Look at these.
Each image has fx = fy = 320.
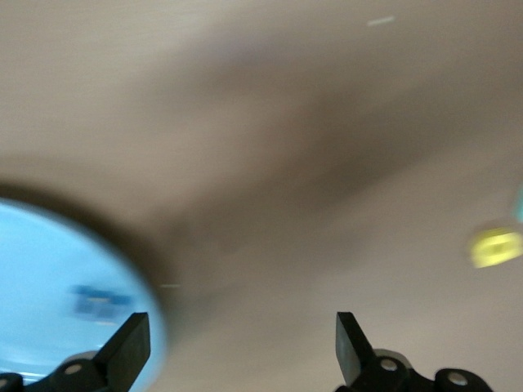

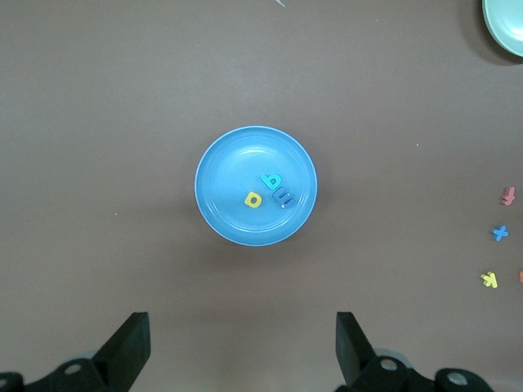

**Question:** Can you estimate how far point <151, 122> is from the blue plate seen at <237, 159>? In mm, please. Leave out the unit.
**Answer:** 149

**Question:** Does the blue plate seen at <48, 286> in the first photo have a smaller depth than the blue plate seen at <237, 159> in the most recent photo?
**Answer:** Yep.

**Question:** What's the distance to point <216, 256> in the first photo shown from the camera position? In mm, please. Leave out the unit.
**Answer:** 217

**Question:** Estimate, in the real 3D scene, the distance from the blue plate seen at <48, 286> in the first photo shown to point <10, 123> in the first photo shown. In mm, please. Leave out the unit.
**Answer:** 111

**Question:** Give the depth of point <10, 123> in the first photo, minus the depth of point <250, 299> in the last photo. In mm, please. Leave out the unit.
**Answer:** -407

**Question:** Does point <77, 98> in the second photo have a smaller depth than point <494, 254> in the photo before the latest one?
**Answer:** Nope.

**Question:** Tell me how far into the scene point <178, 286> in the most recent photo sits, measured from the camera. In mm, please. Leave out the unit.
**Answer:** 565

